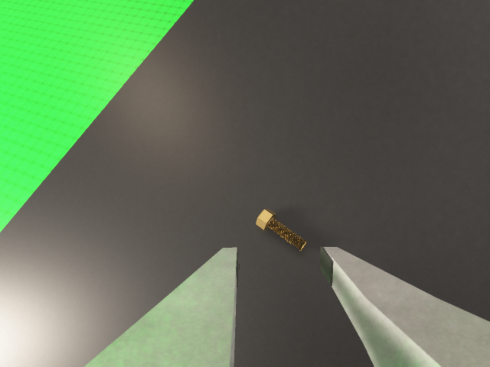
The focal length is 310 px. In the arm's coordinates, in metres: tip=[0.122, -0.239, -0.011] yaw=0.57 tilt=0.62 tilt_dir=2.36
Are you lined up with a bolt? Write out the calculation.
Bolt: at (279, 228)
Where the gripper would land, going straight down: (285, 283)
Gap right in the image ≈ -0.001 m
Gap up in the image ≈ 0.034 m
Image right, in the arm's axes = (cos(yaw), sin(yaw)) = (cos(0.57), sin(0.57)) = (0.842, 0.540)
Image up, in the arm's axes = (-sin(yaw), cos(yaw)) = (-0.540, 0.842)
Move = gap right × image right + gap up × image up = -0.001 × (0.842, 0.540) + 0.034 × (-0.540, 0.842) = (-0.019, 0.028) m
New position = tip + move = (0.122, -0.239) + (-0.019, 0.028) = (0.103, -0.211) m
Distance to move = √((-0.019)² + 0.028²) = 0.034 m
Lined up (within 0.02 m)? 0.034 ≥ 0.02, so no
